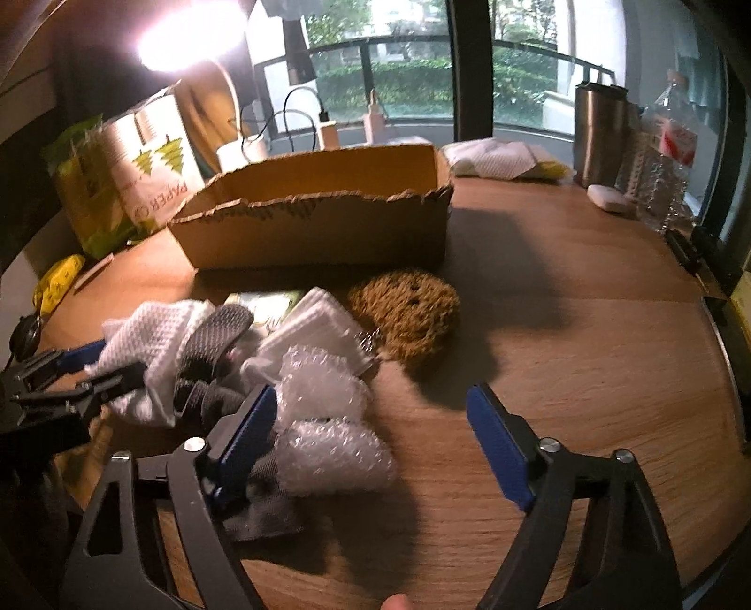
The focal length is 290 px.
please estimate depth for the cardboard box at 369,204 185 mm.
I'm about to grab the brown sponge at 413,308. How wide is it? 49 mm.
